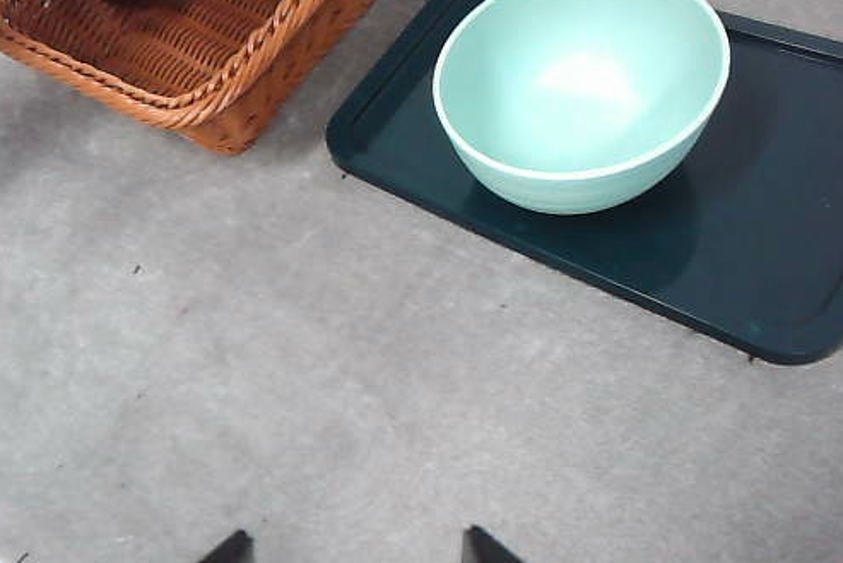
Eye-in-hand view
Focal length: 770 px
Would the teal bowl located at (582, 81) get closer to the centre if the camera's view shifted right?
yes
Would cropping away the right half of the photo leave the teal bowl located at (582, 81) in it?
no
